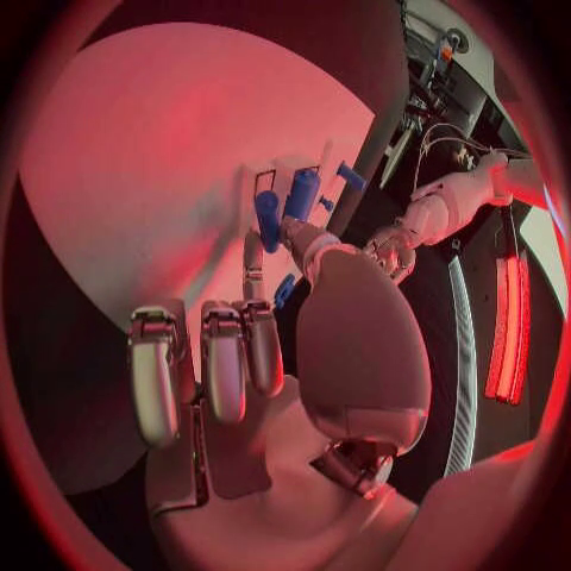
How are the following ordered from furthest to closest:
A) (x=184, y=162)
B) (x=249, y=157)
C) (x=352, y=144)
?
(x=352, y=144) > (x=249, y=157) > (x=184, y=162)

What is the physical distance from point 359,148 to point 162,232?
0.32 metres

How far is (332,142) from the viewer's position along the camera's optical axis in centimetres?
15.4

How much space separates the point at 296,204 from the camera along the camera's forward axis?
0.420 feet

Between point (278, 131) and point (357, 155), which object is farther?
point (357, 155)

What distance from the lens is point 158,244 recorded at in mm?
77

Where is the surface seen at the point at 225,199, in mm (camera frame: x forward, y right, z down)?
(100, -38, -48)

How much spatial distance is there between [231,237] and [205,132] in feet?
0.24

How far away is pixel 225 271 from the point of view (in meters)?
0.15

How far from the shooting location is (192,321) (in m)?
0.14

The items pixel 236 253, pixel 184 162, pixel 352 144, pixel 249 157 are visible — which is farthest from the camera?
pixel 352 144

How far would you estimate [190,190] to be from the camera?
76 millimetres

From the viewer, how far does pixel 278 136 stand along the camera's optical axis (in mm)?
99

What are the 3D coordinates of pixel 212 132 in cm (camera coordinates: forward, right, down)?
(6.5, -3.6, -6.5)

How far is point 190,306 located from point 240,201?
0.283ft

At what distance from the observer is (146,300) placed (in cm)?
8.8

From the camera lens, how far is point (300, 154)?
12.9cm

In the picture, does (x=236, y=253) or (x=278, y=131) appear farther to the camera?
(x=236, y=253)

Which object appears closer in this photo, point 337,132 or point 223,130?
point 223,130

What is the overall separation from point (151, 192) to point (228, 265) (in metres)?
0.09

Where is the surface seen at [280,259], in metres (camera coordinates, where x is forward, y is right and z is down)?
(0.252, -0.002, -0.033)

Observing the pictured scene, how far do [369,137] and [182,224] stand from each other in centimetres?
35.3

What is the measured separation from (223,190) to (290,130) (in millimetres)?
67
